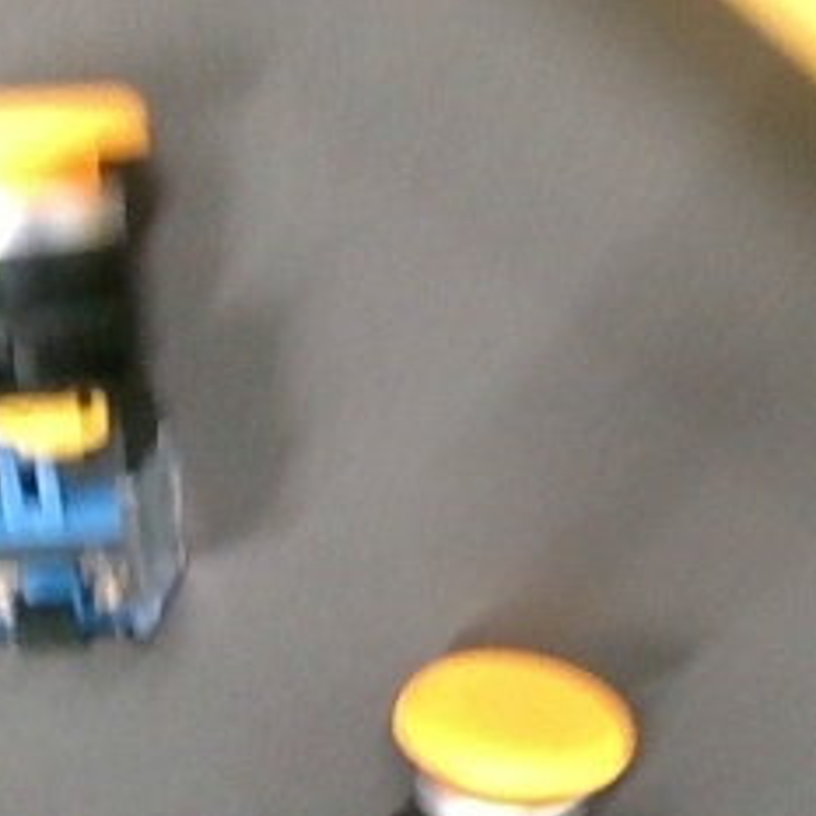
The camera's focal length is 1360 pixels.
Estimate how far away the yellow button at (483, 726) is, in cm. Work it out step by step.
Actual size ≈ 3.9 cm
Edges: (393, 726), (635, 726)
Size in the image = 635 - 393 = 242 px
Depth = focal length * actual size / size in the image = 1360 * 3.9 / 242 = 21.9 cm
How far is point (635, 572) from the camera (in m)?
0.24
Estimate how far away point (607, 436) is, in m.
0.23
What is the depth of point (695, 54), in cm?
21.4
